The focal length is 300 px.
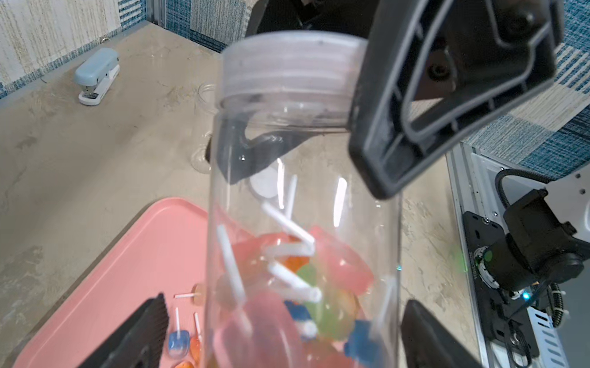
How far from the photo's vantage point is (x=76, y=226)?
1.113 feet

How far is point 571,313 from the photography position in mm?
469

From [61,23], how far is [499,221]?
0.819 metres

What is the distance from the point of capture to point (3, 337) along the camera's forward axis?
10.63 inches

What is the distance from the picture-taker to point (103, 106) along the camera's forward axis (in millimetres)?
447

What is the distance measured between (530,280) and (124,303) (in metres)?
0.485

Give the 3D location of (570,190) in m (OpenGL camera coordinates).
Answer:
(0.310, -0.004, -0.349)

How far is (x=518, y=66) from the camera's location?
0.280 ft

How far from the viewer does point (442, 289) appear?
42.9 centimetres

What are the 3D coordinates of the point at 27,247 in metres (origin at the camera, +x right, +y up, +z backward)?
(-0.284, -0.062, -0.314)

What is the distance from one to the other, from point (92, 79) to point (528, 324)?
0.686 meters

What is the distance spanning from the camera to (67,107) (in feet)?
1.403

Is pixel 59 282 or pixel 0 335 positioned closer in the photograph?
pixel 0 335

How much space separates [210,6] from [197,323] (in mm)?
591

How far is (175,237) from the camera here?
0.360 m

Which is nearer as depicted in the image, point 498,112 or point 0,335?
point 498,112

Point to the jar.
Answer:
(302, 188)

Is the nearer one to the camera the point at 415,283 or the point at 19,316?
the point at 19,316
